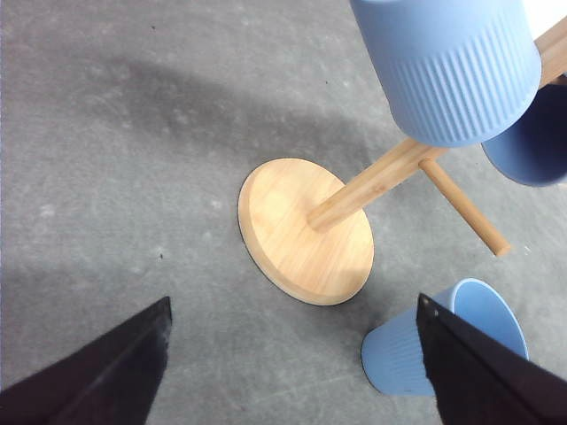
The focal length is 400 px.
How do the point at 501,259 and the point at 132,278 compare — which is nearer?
the point at 132,278

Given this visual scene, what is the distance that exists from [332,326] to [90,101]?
0.909ft

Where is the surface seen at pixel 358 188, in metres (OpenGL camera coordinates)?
(0.053, 0.020, -0.334)

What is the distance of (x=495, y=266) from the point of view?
21.97 inches

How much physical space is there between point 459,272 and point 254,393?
32.1cm

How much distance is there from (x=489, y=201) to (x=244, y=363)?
0.51 metres

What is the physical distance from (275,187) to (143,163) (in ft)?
0.39

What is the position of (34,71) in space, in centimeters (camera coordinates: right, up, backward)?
(-20.3, 10.9, -31.3)

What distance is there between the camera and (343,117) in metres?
0.53

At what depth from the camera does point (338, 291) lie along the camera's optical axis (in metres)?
0.36

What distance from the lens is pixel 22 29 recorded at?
1.066ft

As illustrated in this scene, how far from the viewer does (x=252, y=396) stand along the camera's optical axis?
28.8 cm

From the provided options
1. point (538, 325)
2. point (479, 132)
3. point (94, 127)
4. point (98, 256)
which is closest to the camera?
point (479, 132)

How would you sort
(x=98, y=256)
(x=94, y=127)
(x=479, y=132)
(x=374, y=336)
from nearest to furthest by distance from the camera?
1. (x=479, y=132)
2. (x=98, y=256)
3. (x=94, y=127)
4. (x=374, y=336)

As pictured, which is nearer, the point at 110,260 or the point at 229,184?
the point at 110,260

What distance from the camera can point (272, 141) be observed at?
0.43 meters

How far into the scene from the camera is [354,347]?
1.173ft

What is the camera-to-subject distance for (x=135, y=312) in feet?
0.89

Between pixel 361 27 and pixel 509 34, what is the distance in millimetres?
67

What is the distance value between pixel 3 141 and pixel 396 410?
371mm

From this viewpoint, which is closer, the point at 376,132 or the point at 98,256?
the point at 98,256

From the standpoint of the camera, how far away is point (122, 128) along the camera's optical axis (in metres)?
0.33

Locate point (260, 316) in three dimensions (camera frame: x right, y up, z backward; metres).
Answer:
(-0.027, -0.084, -0.321)
